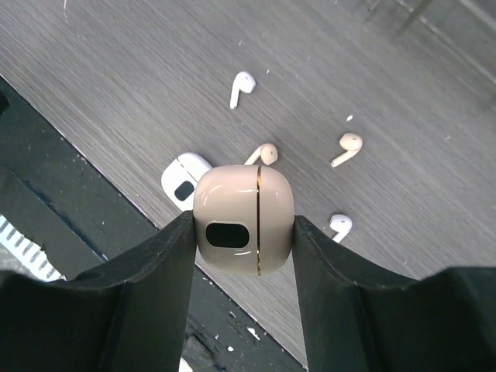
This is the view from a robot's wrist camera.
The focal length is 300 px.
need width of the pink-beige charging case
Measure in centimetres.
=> 4.2
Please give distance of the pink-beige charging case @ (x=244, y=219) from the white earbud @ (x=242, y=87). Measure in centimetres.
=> 16.1
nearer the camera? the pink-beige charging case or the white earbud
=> pink-beige charging case
